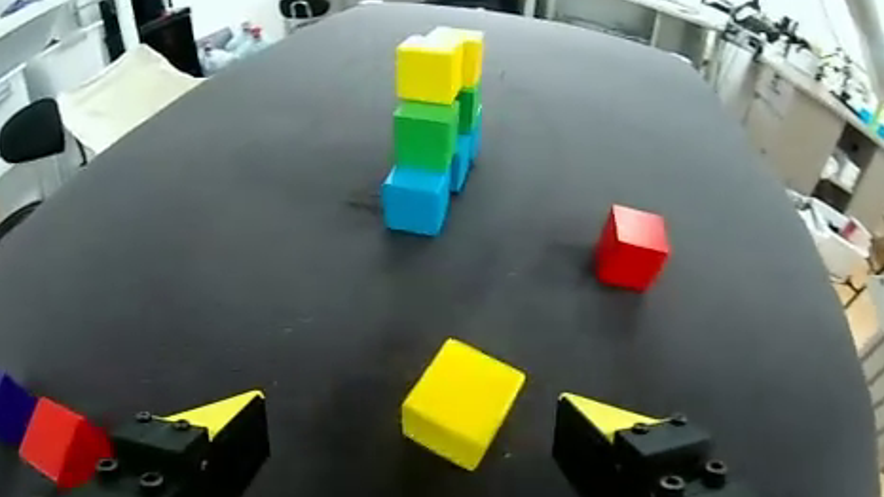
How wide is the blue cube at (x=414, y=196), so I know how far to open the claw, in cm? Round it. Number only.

3

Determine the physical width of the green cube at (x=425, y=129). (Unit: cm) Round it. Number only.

3

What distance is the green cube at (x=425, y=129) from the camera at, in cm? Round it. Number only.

19

